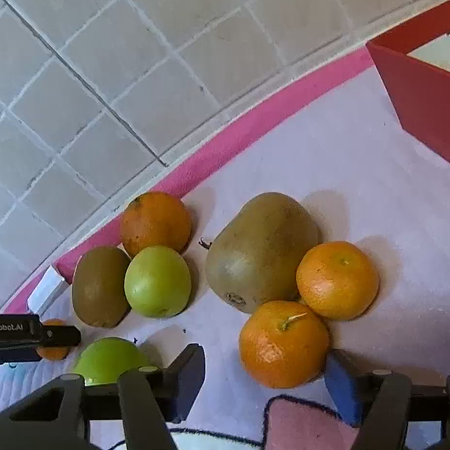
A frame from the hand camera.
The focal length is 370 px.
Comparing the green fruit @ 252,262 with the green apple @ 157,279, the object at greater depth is the green apple.
